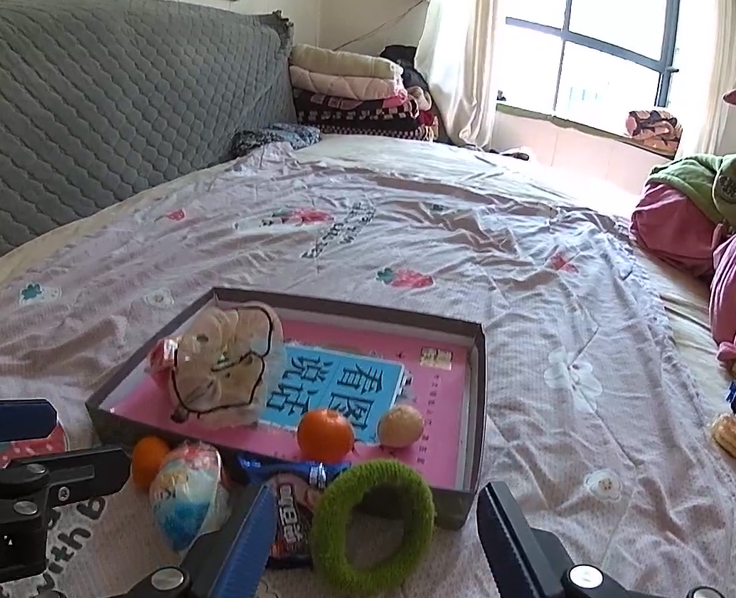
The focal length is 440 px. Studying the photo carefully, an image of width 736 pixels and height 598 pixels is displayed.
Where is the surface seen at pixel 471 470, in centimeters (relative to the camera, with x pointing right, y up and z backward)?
(7.1, -11.6, -27.7)

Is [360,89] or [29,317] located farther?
[360,89]

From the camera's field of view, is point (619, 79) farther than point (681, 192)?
Yes

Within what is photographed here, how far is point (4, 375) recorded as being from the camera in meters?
0.354

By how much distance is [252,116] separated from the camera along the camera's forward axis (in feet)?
5.066

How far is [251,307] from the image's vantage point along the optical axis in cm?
34.7

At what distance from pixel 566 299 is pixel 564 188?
0.903 m

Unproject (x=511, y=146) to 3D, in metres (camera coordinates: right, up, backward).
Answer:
(0.940, 1.060, -2.713)

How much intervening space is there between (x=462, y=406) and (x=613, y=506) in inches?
6.02

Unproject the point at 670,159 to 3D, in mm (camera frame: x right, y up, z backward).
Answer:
(2048, 1079, -2403)

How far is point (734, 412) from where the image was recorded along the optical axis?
1.252ft

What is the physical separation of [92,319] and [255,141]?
1117 mm

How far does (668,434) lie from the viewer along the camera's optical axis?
32.7cm

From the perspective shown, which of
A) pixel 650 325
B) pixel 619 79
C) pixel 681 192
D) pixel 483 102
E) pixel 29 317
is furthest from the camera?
pixel 619 79

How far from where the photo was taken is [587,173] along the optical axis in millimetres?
2650

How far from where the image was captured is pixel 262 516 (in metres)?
0.100

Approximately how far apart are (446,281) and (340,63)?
1672 mm

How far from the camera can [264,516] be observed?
102 mm

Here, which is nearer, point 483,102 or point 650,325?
point 650,325

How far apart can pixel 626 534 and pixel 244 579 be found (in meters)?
0.292

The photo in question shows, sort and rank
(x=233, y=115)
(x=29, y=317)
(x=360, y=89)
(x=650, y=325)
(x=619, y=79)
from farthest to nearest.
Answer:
(x=619, y=79) > (x=360, y=89) > (x=233, y=115) > (x=650, y=325) > (x=29, y=317)

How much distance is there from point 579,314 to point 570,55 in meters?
3.358

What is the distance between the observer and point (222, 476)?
23.5 centimetres
